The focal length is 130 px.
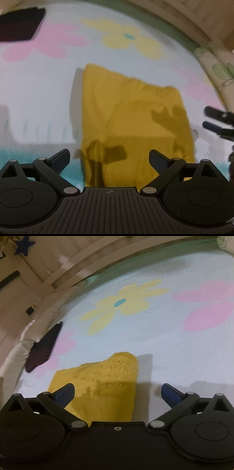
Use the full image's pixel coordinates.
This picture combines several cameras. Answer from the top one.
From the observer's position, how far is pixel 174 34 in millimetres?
712

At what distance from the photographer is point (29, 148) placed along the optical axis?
0.135m

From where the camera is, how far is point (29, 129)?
147 millimetres

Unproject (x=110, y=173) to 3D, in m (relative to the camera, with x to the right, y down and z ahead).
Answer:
(-0.008, 0.071, 0.160)

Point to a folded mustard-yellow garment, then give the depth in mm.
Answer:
(129, 117), 212 mm

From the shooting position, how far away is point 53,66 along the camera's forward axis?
211 millimetres

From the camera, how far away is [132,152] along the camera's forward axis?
18.4 cm

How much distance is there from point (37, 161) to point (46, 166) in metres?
0.012

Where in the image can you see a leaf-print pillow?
(226, 72)

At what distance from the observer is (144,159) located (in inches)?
7.28

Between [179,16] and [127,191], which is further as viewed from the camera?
[179,16]

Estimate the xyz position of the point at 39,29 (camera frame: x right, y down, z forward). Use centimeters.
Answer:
(-19.9, -23.3, 25.1)

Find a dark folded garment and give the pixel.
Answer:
(9, 27)

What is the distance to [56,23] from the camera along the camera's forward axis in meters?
0.290

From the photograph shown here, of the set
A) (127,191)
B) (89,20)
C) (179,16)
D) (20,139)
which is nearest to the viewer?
(127,191)

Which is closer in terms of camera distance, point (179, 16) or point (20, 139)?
point (20, 139)

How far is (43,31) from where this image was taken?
0.250 meters

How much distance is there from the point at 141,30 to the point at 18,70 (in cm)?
50.9

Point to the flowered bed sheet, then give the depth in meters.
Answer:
[39, 86], 0.181 meters

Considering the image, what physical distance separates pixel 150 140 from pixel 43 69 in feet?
0.712

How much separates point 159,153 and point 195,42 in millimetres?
1086
